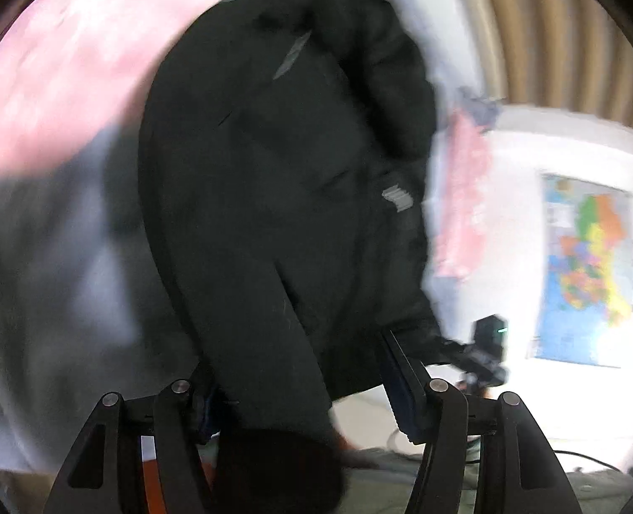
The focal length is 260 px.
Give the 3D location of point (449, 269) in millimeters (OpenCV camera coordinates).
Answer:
(465, 41, 828)

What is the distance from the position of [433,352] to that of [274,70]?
0.469 m

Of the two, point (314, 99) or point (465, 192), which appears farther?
point (465, 192)

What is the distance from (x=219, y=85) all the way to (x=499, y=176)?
141.7 centimetres

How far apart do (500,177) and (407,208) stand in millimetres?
1094

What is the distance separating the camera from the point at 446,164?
2.813ft

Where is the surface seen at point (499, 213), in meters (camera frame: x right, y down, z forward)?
(0.905, -0.224, 1.041)

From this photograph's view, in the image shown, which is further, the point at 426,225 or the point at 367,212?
the point at 426,225

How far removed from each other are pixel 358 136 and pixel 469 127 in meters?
0.931

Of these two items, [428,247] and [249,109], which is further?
[428,247]

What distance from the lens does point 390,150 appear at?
1.091 ft

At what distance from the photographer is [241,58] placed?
0.394 ft

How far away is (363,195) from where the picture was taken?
28.6cm

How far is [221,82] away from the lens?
113mm

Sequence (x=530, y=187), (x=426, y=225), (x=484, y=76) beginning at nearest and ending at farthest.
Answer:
(x=426, y=225)
(x=484, y=76)
(x=530, y=187)

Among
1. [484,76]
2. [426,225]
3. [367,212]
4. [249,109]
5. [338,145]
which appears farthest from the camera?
[484,76]

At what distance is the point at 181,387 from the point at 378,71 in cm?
31.9

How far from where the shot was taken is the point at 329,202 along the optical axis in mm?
229

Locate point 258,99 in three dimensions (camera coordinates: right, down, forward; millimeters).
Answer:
(-37, -102, 142)

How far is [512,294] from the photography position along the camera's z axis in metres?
0.943

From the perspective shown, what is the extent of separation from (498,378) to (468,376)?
5.9 centimetres

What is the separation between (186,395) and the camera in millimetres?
66

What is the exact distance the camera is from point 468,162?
0.844 metres
